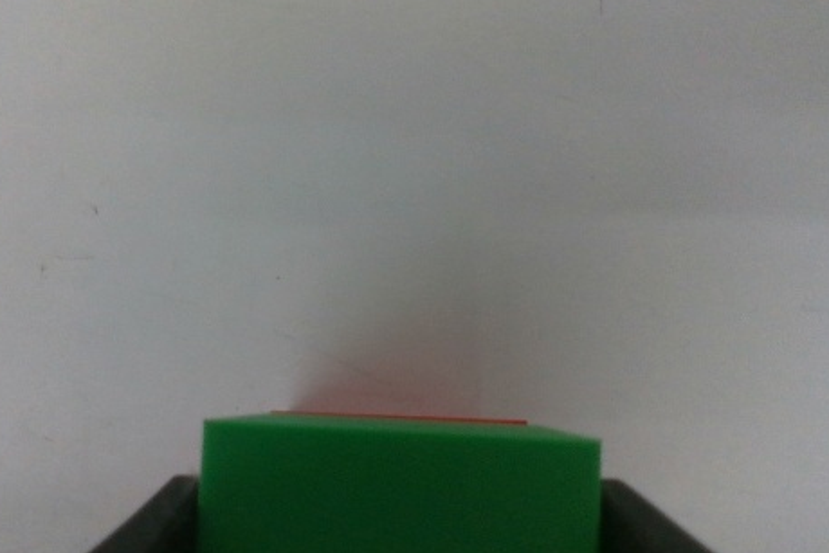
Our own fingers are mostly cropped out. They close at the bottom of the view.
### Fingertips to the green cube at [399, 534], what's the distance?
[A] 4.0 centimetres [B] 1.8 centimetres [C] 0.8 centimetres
B

